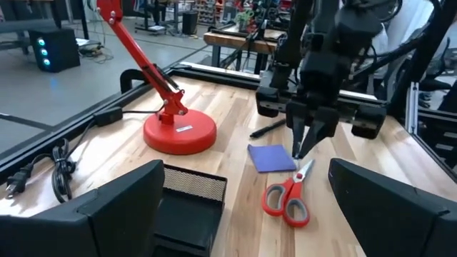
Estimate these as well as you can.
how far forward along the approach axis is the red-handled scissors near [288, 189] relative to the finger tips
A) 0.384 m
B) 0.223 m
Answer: B
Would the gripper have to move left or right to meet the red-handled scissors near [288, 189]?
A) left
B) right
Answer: B
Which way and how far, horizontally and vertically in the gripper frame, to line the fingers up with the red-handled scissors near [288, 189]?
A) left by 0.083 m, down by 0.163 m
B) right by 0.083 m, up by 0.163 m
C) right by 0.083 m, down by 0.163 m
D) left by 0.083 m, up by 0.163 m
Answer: C
